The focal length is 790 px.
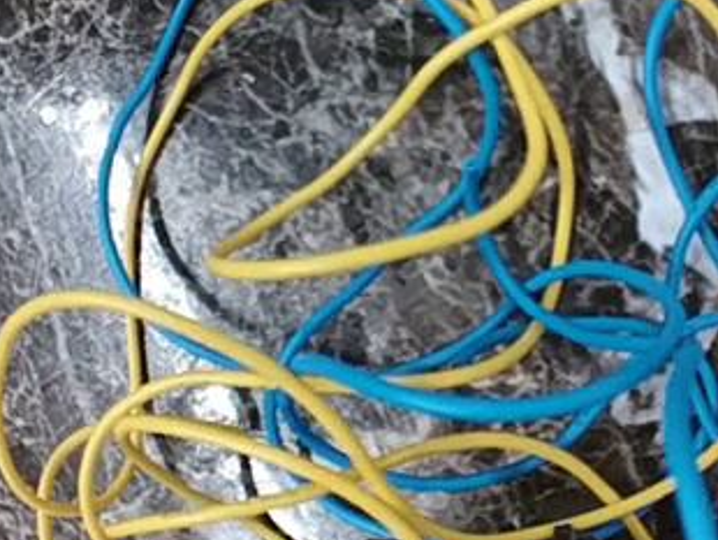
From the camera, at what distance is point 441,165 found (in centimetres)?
11.0

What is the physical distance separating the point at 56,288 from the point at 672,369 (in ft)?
0.323

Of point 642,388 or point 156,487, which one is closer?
point 642,388

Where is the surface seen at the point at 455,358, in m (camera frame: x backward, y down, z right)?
(-0.111, 0.012, 0.013)

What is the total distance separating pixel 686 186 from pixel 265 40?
0.212 ft

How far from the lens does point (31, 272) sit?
0.432 ft

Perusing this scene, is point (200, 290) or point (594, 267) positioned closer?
point (594, 267)

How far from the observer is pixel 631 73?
10.1 cm

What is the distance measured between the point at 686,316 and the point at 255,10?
0.252 feet

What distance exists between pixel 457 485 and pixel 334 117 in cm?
5.6

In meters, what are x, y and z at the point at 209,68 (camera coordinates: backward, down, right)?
(-0.119, -0.030, -0.024)

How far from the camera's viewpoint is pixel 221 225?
0.394 feet

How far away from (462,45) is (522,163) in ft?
0.062

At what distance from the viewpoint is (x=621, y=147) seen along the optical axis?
10.2 cm

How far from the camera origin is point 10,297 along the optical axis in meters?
0.134

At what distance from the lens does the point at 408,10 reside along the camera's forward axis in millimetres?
109

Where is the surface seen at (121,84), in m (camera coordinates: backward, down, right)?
(-0.124, -0.029, -0.039)

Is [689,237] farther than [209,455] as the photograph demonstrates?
No

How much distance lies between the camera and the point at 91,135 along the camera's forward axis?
126mm

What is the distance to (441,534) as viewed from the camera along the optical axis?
0.095 metres

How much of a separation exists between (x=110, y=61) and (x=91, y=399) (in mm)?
56
